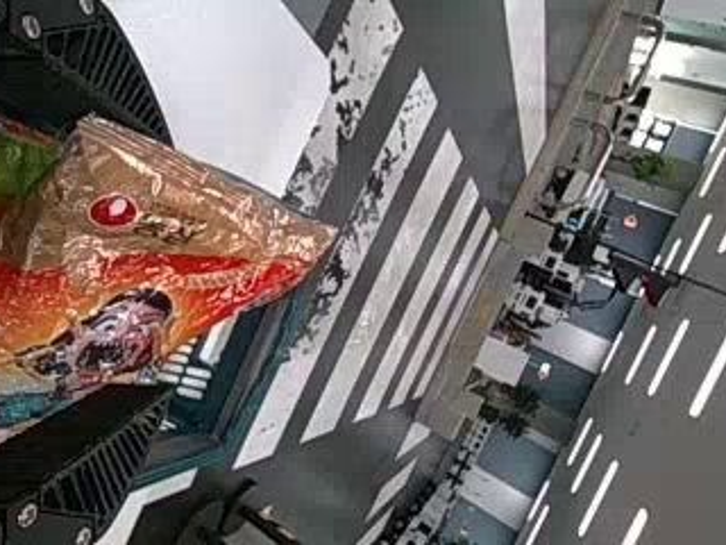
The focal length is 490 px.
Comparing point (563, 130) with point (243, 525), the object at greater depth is point (563, 130).
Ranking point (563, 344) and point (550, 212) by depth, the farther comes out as point (563, 344).
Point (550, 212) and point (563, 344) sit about 8.14 metres from each other.
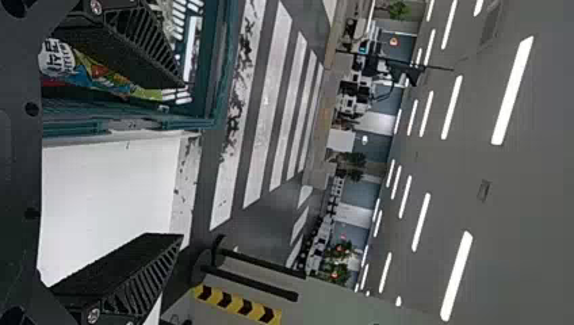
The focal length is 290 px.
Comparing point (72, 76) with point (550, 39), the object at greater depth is point (550, 39).
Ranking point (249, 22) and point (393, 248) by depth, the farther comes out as point (393, 248).
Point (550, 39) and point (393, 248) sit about 6.39 metres from each other.
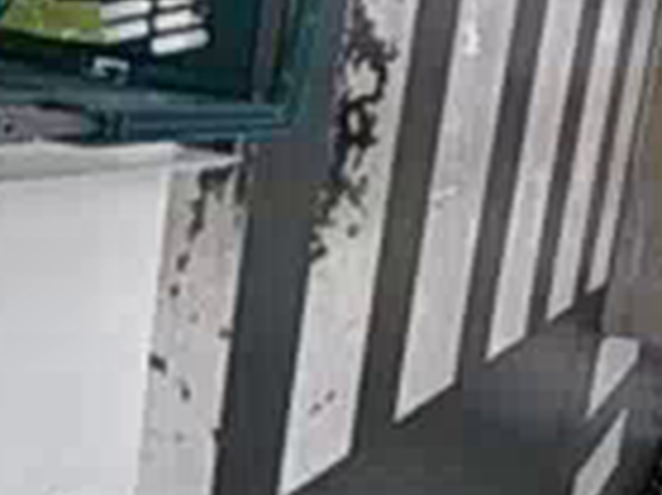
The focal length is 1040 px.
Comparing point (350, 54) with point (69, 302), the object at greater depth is point (350, 54).
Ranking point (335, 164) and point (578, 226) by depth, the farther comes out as point (578, 226).
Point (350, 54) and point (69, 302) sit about 1.99 metres from each other.
